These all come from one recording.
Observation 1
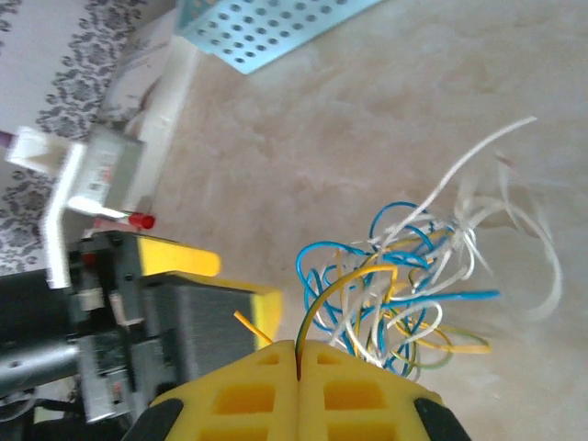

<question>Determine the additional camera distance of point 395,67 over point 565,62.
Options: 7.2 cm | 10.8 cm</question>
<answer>7.2 cm</answer>
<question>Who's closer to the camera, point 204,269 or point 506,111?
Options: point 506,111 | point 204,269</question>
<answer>point 506,111</answer>
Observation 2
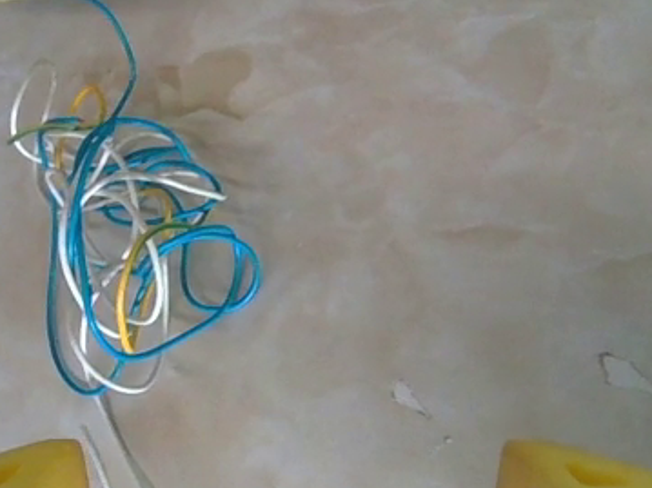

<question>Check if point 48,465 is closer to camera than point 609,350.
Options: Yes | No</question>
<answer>Yes</answer>
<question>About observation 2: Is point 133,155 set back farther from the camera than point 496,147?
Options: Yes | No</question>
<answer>Yes</answer>
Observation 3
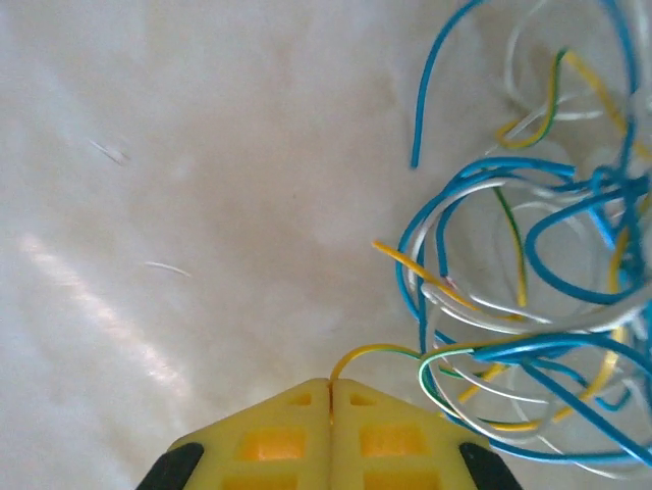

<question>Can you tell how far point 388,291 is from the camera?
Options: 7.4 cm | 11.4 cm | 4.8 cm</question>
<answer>11.4 cm</answer>
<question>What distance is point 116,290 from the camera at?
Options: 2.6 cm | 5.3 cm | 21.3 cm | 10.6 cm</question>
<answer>10.6 cm</answer>
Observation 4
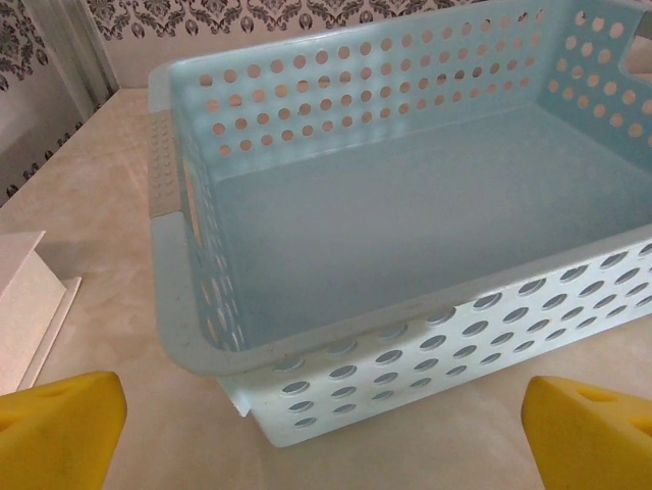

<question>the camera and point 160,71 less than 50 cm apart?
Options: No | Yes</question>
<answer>Yes</answer>
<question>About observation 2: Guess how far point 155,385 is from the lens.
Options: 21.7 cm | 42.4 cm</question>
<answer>21.7 cm</answer>
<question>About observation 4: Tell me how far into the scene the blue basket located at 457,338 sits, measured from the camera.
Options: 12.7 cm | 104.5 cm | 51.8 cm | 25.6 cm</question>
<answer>12.7 cm</answer>
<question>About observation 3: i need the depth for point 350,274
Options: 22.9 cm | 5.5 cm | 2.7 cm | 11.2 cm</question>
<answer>11.2 cm</answer>
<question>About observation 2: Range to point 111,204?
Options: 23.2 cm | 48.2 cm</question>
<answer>23.2 cm</answer>
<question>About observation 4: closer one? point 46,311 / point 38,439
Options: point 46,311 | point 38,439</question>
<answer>point 38,439</answer>
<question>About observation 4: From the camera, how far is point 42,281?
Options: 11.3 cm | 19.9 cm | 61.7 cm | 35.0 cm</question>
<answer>19.9 cm</answer>
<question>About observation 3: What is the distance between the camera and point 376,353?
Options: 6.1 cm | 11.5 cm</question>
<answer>11.5 cm</answer>
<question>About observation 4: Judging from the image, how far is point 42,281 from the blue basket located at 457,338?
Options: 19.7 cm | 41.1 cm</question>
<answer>19.7 cm</answer>
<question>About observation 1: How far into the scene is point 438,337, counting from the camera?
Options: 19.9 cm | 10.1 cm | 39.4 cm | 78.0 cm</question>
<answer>19.9 cm</answer>
